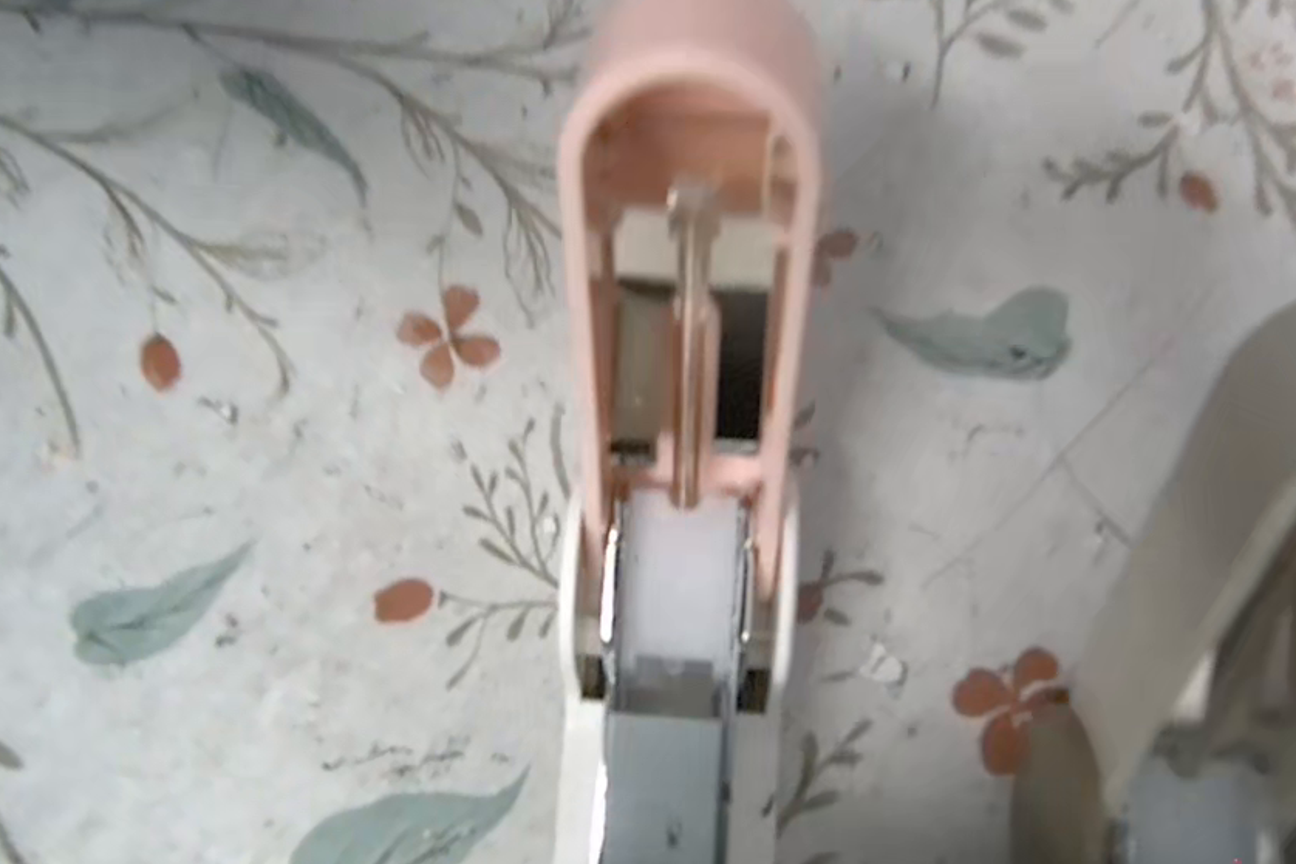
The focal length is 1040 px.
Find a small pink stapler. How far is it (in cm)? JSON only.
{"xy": [688, 142], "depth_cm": 8.7}
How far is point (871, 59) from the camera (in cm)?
16.1
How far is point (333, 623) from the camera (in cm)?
14.3
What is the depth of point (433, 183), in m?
0.158
